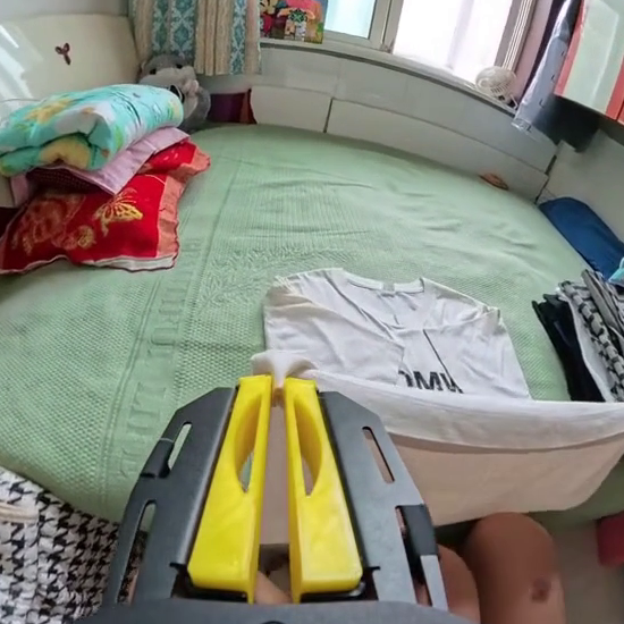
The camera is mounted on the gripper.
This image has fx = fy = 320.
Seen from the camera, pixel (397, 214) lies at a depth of 996 mm.
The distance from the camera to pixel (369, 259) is 751 mm.
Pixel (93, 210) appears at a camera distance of 606 mm.
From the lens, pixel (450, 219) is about 1097 mm away.
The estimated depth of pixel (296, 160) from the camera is 1217 mm.
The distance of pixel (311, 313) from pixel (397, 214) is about 595 mm.
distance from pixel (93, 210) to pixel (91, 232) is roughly 52 mm
